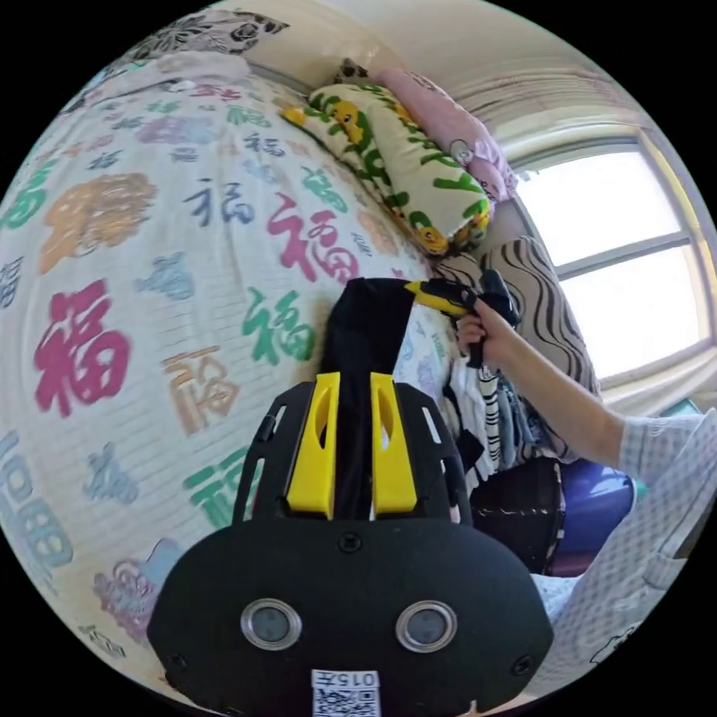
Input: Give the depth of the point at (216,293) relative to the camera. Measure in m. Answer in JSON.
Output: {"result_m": 0.211}
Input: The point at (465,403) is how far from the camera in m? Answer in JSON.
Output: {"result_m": 0.548}
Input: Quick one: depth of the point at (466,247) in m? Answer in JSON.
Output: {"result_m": 0.882}
